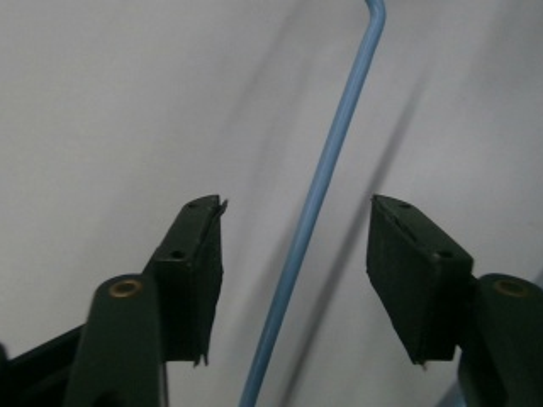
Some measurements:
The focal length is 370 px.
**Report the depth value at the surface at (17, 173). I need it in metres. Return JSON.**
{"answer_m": 0.178}

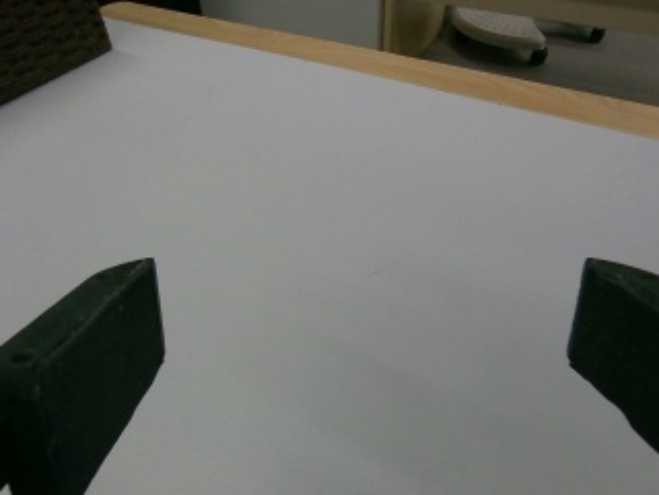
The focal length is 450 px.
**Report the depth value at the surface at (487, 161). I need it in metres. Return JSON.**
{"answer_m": 0.331}

